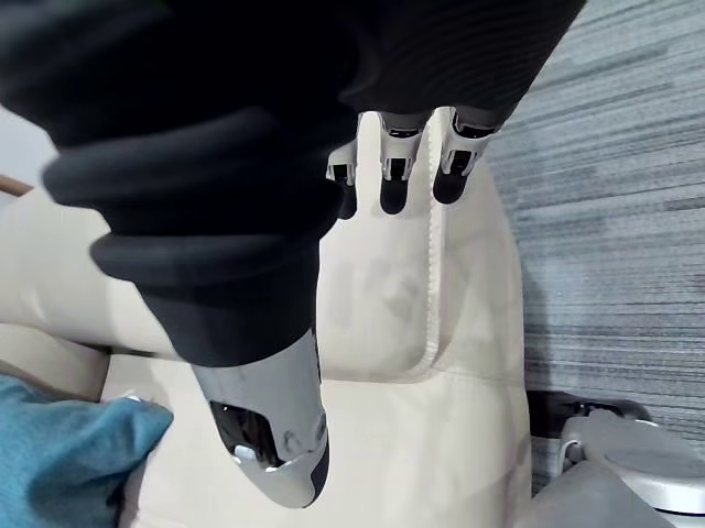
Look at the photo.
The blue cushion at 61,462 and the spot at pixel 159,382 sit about 14.6 cm from each other.
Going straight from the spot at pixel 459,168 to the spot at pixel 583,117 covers 65.6 cm.
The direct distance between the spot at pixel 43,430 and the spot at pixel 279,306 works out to 53.0 cm.
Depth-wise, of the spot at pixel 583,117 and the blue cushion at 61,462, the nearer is the blue cushion at 61,462.
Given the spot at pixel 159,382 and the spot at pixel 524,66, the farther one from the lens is the spot at pixel 159,382.
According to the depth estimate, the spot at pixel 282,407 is 8.1 cm from the camera.
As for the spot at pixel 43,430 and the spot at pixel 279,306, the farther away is the spot at pixel 43,430.
